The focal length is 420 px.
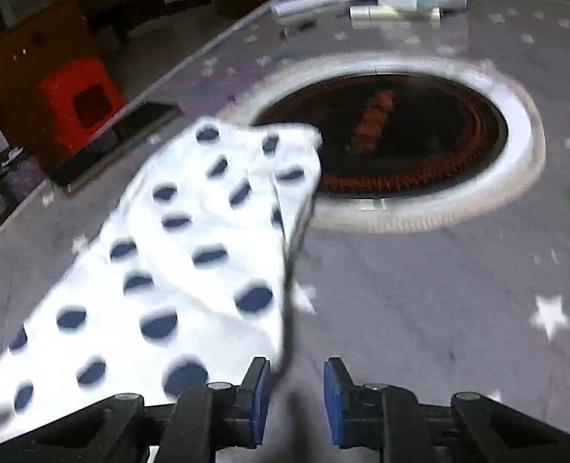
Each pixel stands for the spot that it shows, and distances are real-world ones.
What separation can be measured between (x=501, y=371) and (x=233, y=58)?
0.540m

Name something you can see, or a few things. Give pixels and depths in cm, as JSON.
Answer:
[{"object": "round burner inset", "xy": [409, 140], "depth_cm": 33.5}]

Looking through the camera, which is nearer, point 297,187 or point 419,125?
point 297,187

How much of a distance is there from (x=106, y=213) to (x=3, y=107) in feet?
5.945

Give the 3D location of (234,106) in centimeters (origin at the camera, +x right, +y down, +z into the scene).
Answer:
(-5.5, -13.8, 44.5)

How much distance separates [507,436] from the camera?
0.229ft

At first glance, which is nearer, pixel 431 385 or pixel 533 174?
pixel 431 385

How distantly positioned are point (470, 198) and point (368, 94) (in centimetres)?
18.8

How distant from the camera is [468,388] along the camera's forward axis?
0.174m

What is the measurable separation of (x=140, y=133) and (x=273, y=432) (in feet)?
1.169

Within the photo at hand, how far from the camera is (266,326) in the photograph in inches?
8.30

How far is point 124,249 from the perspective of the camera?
28.3 centimetres

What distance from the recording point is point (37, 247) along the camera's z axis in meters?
0.341

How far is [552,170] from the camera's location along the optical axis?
0.269 metres

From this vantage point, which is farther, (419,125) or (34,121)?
(34,121)

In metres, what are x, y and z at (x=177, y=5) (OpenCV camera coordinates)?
(-1.231, -2.618, 4.238)

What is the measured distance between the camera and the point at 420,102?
1.239 feet

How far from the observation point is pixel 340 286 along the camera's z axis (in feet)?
0.776
